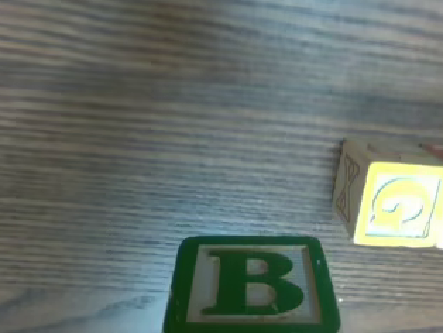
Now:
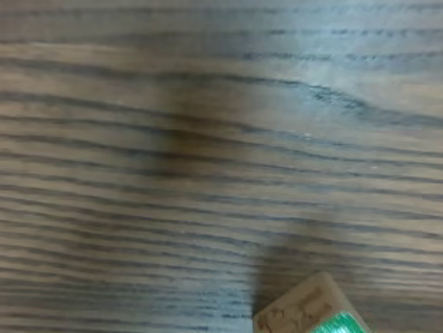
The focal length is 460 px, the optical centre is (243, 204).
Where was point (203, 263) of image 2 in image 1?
[204, 49]
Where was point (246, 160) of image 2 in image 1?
out of view
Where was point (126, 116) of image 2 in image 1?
out of view
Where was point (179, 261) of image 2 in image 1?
[182, 47]
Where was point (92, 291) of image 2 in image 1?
[100, 76]
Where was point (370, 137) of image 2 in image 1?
out of view
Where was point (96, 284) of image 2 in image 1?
[104, 68]
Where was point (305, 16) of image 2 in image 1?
out of view
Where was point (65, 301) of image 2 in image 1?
[75, 85]
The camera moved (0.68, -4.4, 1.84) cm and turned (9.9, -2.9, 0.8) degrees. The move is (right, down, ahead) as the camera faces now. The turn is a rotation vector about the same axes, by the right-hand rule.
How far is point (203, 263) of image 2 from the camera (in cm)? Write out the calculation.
Match in image 1: (204, 49)
Lens distortion: small
Without the rotation = (204, 49) rotated by (-9.9, 2.9, -0.8) degrees = (227, 134)
Parallax in y = 134 - 263 = -129 px
Pixels from centre = 134 - 204 = -70 px
Depth = (focal length * move down - pixels from centre * move ahead) / parallax = (460 * (-4.4) - (-70) * 1.84) / (-129) = (-2024 - (-128.8)) / (-129) = -1895.2 / (-129) = 14.7 cm
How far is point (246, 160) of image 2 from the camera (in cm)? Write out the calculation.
Match in image 1: out of view, so can't triangulate
Depth ~ 14.0 cm
